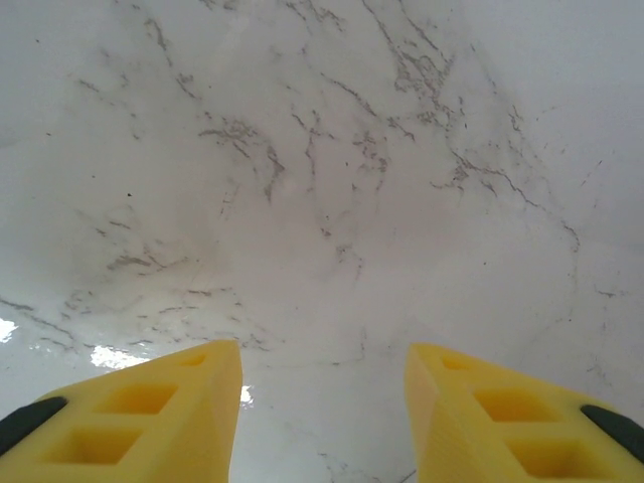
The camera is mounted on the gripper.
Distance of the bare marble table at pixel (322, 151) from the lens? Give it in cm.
~11.3 centimeters.

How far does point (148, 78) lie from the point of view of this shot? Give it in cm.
~9.3 centimeters.

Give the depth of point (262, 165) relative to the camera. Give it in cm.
~10.8 centimeters.

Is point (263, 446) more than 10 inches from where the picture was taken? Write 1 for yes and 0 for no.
0

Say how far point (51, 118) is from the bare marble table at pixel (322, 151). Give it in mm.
~67 millimeters.

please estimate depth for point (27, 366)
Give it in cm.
~10.2 centimeters.

